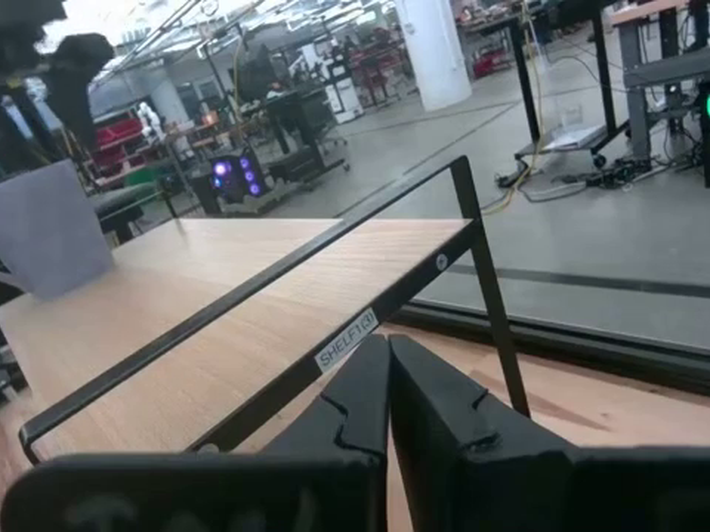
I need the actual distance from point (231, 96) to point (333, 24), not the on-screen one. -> about 122.1 centimeters
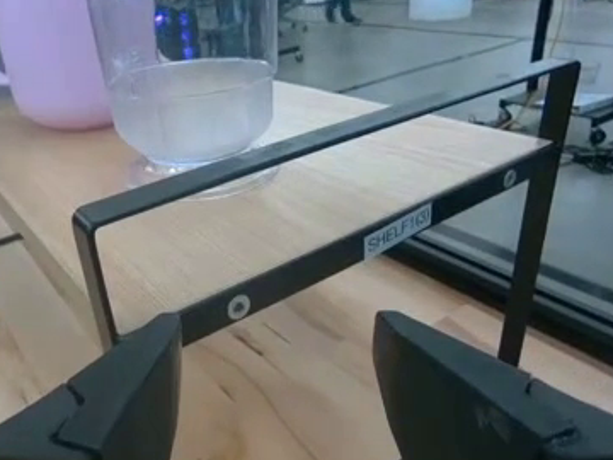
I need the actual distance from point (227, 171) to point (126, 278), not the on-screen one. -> about 4.5 centimeters
